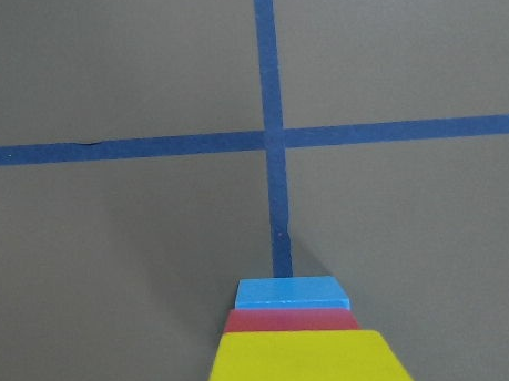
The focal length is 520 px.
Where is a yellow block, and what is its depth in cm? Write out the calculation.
Location: (270, 364)
Edge pixels: (213, 365), (401, 365)
Size in the image = 401 - 213 = 188 px
Real size: about 5.4 cm
Depth = focal length * real size / size in the image = 520 * 5.4 / 188 = 14.9 cm
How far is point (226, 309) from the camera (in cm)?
26.2
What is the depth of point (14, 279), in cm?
26.2
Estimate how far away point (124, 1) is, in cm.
26.9
